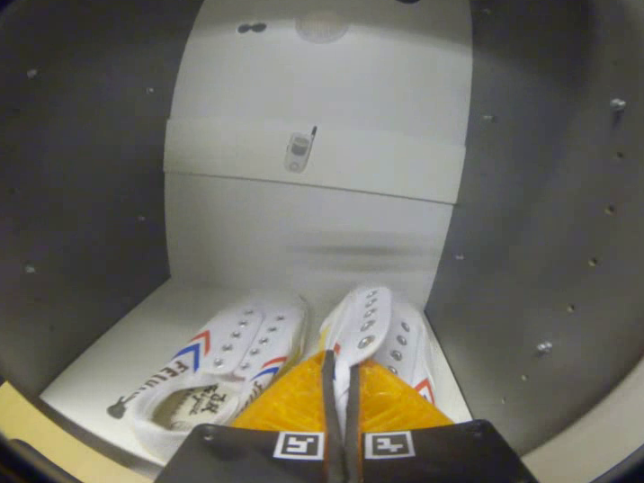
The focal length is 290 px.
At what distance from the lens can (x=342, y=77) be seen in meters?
0.269

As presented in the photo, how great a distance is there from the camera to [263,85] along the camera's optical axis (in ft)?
0.904

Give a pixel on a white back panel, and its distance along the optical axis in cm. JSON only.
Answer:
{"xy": [318, 71], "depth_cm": 26.8}

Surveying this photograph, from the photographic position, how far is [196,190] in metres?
0.318

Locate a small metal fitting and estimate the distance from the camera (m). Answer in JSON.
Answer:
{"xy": [299, 152], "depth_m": 0.297}

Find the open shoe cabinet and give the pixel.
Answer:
(57, 170)

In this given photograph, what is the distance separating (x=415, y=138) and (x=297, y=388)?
0.934 ft

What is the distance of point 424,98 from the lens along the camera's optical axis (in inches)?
10.60

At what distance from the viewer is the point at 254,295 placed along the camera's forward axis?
342 millimetres

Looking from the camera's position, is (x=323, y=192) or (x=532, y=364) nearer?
(x=532, y=364)

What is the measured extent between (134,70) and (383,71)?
26.4 cm

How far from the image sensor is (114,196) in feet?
0.778

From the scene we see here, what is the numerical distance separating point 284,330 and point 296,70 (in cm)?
30.2

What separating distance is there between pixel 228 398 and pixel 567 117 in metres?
0.306

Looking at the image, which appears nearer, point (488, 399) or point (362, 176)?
point (488, 399)

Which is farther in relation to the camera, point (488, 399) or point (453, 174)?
point (453, 174)

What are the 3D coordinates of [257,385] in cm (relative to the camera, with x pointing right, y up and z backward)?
(-4.6, -11.2, -17.6)

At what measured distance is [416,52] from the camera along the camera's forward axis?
0.252 metres

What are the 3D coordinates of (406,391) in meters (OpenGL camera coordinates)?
(0.032, -0.069, -0.100)

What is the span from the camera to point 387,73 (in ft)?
0.865
